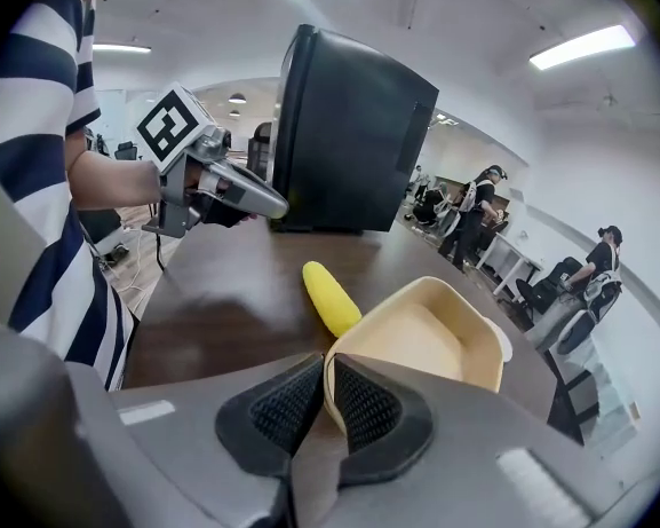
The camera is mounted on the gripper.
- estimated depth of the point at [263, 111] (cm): 320
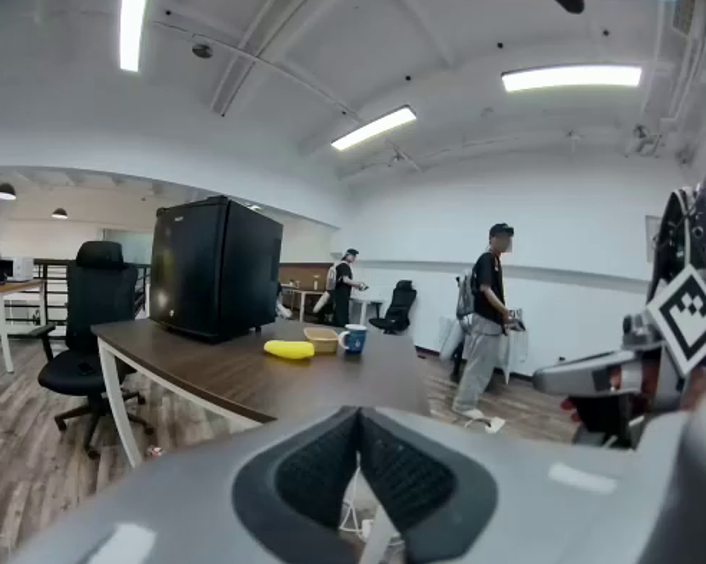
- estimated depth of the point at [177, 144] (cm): 228
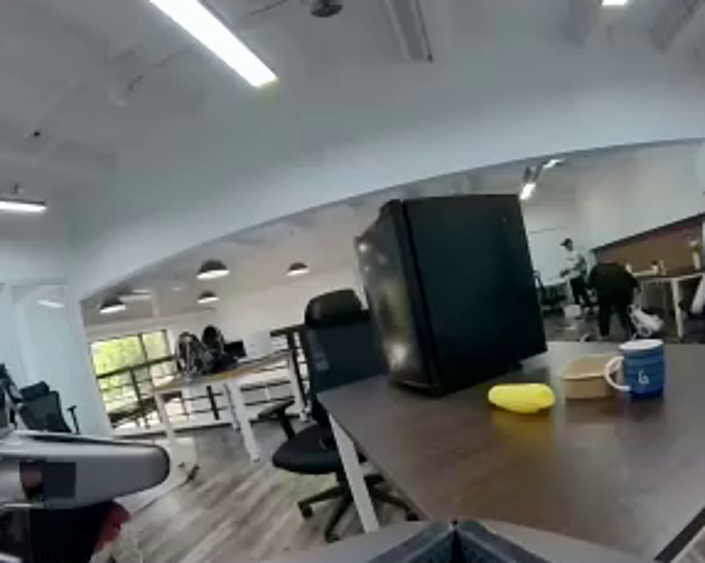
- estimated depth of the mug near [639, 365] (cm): 50
